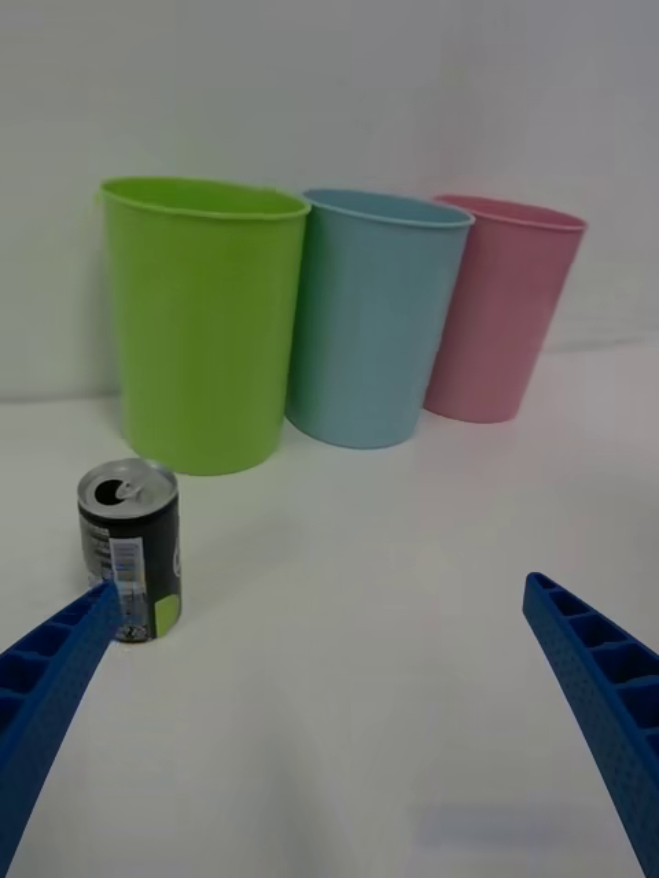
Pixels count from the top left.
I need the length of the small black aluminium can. 11.0 cm.
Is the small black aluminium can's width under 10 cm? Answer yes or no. Yes.
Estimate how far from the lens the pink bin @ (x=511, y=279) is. 54.6 cm.
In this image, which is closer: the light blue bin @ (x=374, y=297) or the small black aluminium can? The small black aluminium can.
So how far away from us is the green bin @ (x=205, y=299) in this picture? 39.8 cm.
